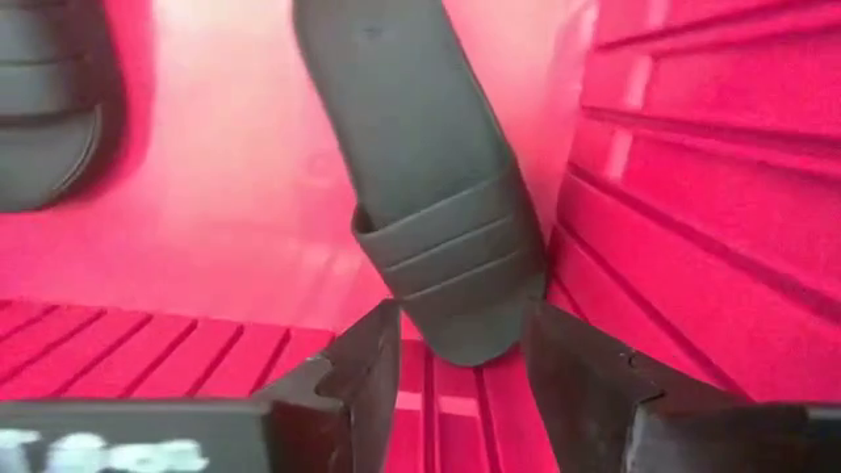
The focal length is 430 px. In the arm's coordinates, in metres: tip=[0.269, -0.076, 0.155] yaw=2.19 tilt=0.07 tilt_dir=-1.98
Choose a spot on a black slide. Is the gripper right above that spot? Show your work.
Black slide: pixel (444, 221)
Where the gripper would land: (452, 217)
Offset right in the image ≈ -0.003 m
Offset up in the image ≈ -0.001 m
Image right, in the arm's axes = (cos(yaw), sin(yaw)) = (cos(2.19), sin(2.19)) = (-0.580, 0.814)
Image up, in the arm's axes = (-sin(yaw), cos(yaw)) = (-0.814, -0.580)
Move = offset right × image right + offset up × image up = -0.003 × (-0.580, 0.814) + (-0.001) × (-0.814, -0.580) = (0.003, -0.002) m
New position = tip + move = (0.269, -0.076) + (0.003, -0.002) = (0.272, -0.078) m
Length of the move = √(0.003² + (-0.002)²) = 0.004 m
Lined up (within 0.02 m)? 0.004 < 0.02, so yes
